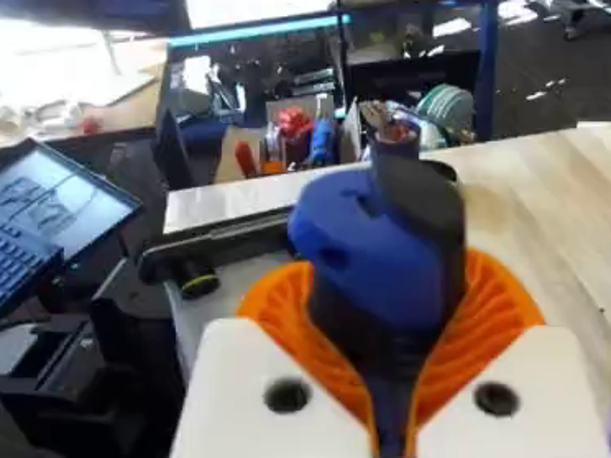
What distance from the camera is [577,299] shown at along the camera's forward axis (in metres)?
0.683

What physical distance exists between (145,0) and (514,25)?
3154 mm

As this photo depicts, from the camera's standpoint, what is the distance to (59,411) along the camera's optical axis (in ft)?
1.219

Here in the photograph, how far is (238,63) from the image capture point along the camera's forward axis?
2.958 meters

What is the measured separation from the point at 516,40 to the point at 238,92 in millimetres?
1926

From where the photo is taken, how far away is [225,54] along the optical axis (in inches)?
115.87

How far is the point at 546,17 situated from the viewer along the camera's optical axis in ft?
13.126

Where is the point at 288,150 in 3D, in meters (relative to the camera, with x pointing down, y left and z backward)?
(-0.170, 0.035, -1.312)

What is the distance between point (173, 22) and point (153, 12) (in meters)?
0.051

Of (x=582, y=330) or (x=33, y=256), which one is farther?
(x=33, y=256)

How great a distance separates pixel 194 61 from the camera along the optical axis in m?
2.977

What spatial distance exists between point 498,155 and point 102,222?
0.647 meters

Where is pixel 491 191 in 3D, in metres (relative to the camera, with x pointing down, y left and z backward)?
(-0.059, -0.290, -0.910)

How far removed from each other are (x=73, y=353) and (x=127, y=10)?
1355 millimetres

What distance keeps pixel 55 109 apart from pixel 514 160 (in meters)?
1.263

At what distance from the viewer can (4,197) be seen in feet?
3.356

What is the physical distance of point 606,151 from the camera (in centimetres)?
96.8

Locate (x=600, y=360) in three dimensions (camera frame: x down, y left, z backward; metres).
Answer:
(0.139, -0.310, -0.600)

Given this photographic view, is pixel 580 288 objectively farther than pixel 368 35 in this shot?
No

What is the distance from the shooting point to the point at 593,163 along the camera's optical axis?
0.942m

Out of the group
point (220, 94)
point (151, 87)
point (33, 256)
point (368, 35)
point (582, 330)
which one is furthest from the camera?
point (220, 94)

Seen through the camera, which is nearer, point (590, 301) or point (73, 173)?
point (590, 301)

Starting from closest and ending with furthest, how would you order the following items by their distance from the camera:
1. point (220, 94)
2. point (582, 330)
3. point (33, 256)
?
point (582, 330) < point (33, 256) < point (220, 94)
